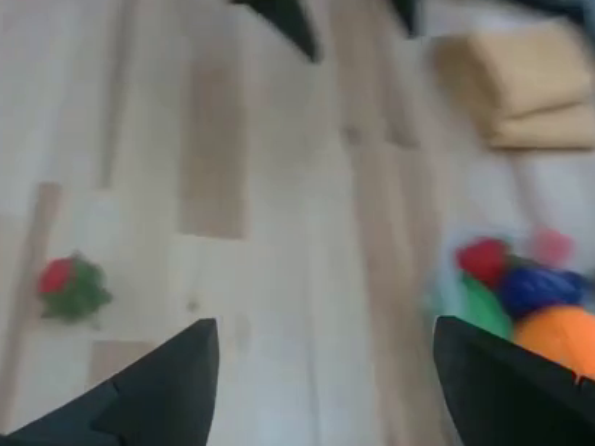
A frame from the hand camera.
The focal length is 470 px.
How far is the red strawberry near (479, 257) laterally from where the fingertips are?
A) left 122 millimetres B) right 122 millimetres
B

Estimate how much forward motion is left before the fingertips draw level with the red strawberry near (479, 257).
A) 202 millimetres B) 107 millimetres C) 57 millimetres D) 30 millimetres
A

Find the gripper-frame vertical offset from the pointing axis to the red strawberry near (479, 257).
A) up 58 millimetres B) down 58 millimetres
B

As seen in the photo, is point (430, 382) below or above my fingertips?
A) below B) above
A

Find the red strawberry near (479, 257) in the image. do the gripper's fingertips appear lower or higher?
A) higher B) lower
B

